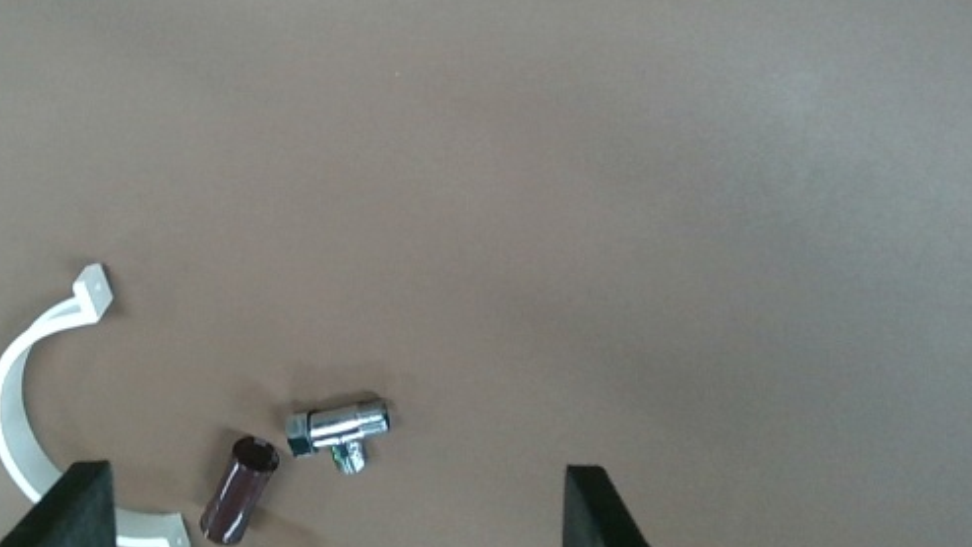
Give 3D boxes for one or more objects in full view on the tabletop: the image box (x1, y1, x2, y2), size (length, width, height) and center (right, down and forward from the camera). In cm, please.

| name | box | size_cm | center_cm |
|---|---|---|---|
| silver metal pipe fitting | [285, 399, 390, 474] | [5.8, 3.9, 2.2] | [-8.3, 9.6, 44.7] |
| brown cylinder | [201, 437, 279, 545] | [6.1, 2.7, 2.7] | [-14.8, 13.0, 45.6] |

